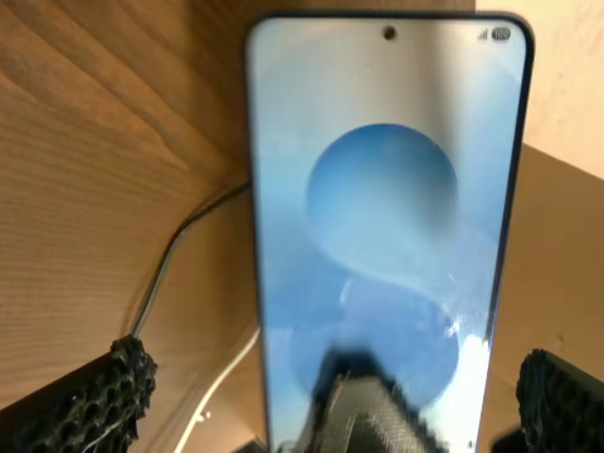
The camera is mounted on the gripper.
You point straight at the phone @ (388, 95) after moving 14 millimeters right and 56 millimeters up.
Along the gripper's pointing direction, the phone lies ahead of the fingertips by 40 millimeters.
